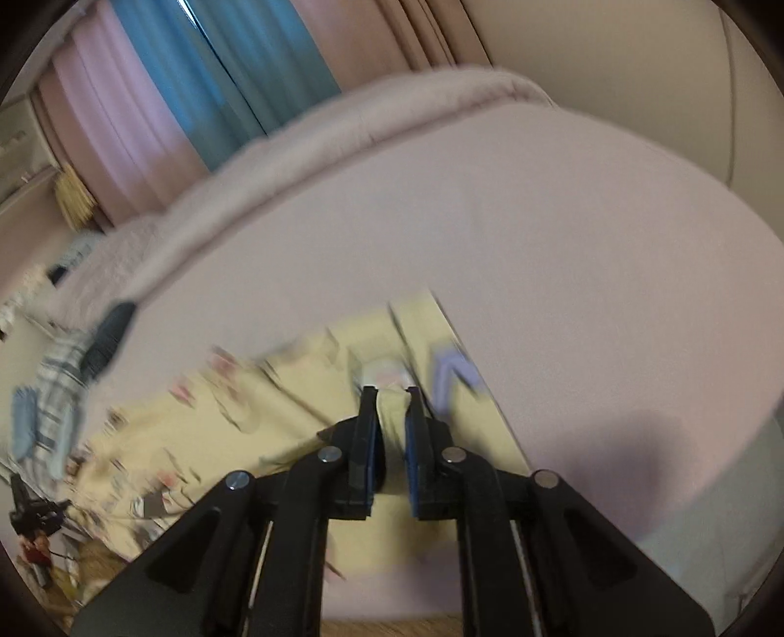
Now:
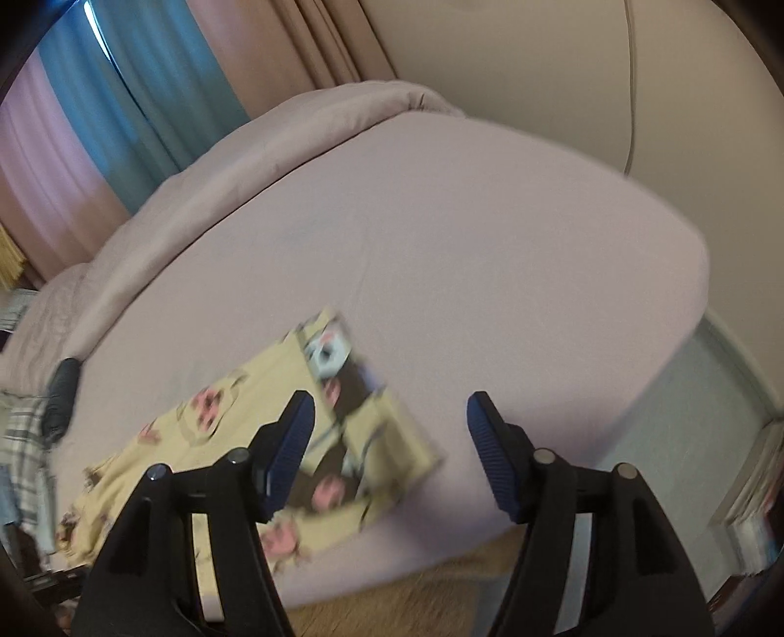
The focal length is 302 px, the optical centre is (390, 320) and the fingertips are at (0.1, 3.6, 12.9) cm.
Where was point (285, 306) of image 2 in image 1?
[373, 279]
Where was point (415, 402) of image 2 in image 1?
[509, 405]
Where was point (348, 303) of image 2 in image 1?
[446, 284]
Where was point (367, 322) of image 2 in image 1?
[466, 307]
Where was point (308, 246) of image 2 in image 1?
[403, 216]
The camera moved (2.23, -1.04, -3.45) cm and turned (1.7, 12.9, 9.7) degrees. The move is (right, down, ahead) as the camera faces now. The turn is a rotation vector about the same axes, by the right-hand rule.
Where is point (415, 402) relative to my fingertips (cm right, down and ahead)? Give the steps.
Match in image 1: (509, 405)
Lens distortion: too large to triangulate
Depth ≈ 18.0 cm
Right of the camera = (x - centre x) * depth / focal length = (415 - 390) * 18.0 / 302 = 1.5 cm
Down from the camera = (y - centre y) * depth / focal length = (402 - 320) * 18.0 / 302 = 4.9 cm
From the fingertips = (right, down, depth) - fingertips = (1.5, 4.9, 18.0) - (0.1, 3.6, 12.9) = (1.4, 1.3, 5.1) cm
Between the fingers? no
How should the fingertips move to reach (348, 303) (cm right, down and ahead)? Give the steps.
Match in image 1: (446, 284)
Lens distortion: small
Without the rotation = (446, 284) rotated by (-1.7, -12.9, -9.7) degrees = (372, 290)
Shift in x = 372 - 348 = 24 px
Pixels from centre = 372 - 390 = -18 px
Depth = (focal length * move right - pixels from centre * move ahead) / shift = (302 * 2.23 - (-18) * (-3.45)) / 24 = (673.46 - 62.1) / 24 = 611.36 / 24 = 25.5 cm
Right of the camera = (x - centre x) * depth / focal length = (348 - 390) * 25.5 / 302 = -3.5 cm
Down from the camera = (y - centre y) * depth / focal length = (303 - 320) * 25.5 / 302 = -1.4 cm
From the fingertips = (right, down, depth) - fingertips = (-3.5, -1.4, 25.5) - (0.1, 3.6, 12.9) = (-3.6, -5.0, 12.6) cm
Between the fingers? no
